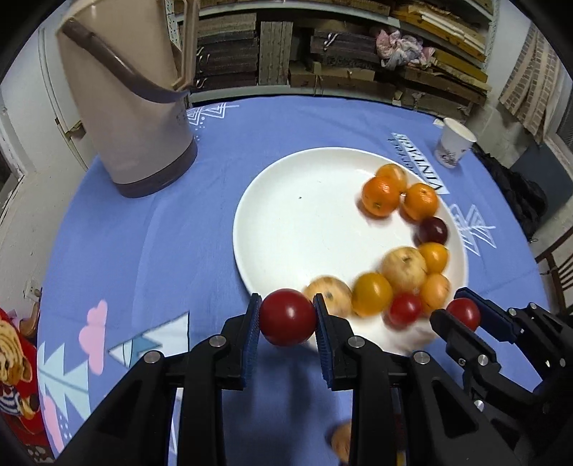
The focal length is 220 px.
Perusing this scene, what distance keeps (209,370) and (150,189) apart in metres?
0.298

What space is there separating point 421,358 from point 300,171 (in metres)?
0.246

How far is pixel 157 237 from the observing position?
235mm

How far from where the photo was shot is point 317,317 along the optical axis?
10.6cm

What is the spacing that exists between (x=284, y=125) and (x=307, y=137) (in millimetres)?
52

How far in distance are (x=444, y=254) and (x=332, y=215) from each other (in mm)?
135

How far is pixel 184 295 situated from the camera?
20.1 centimetres

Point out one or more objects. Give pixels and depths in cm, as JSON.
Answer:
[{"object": "red tomato", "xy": [287, 317], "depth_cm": 10.2}]

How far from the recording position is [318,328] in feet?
0.330

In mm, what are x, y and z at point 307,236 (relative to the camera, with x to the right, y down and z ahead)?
(21, -9, 235)

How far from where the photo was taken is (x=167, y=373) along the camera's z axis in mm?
62

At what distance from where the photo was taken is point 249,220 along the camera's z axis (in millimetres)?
218

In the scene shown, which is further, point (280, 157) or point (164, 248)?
point (280, 157)

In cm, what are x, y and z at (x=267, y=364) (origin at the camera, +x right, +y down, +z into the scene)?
(-1.7, 10.4, 17.2)

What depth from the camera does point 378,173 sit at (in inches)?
9.80

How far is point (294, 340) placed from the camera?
0.342 feet

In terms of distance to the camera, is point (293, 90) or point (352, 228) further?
point (293, 90)

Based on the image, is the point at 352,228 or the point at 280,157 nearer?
the point at 352,228
